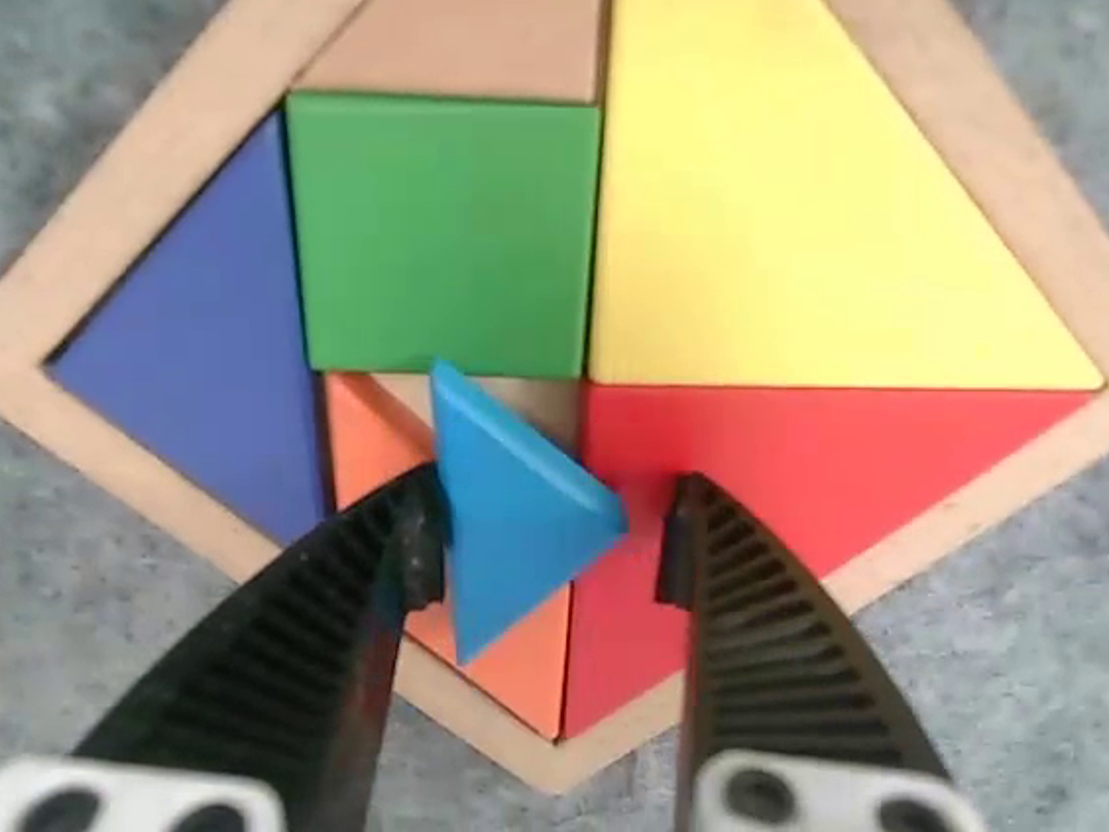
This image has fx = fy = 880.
If the red triangle at x=832, y=467 were moved to the other side of the light blue triangle at x=535, y=518, which way would it travel in the picture, left or right?
left
Imagine wiping the image blank with a sideways stroke beginning at the left border. Does the red triangle at x=832, y=467 vanish ahead of the centre point?
no
